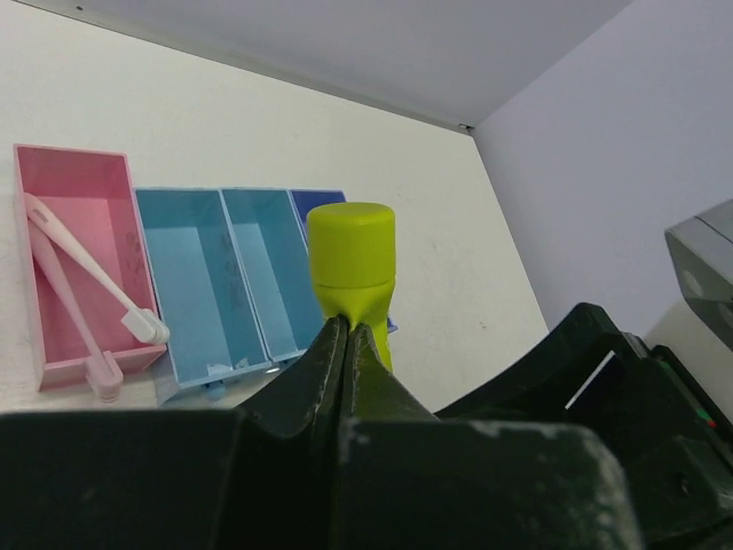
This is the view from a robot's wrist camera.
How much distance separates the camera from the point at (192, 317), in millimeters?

It's about 415 mm away.

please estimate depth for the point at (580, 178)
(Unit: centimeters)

The point at (580, 178) sits about 77.8 cm away.

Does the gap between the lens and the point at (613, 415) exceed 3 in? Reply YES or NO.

YES.

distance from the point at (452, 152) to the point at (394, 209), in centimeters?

Roughly 24.1 cm.

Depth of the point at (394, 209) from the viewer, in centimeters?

Close to 66.1 cm.

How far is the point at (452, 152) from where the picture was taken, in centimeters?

82.6 cm, roughly.

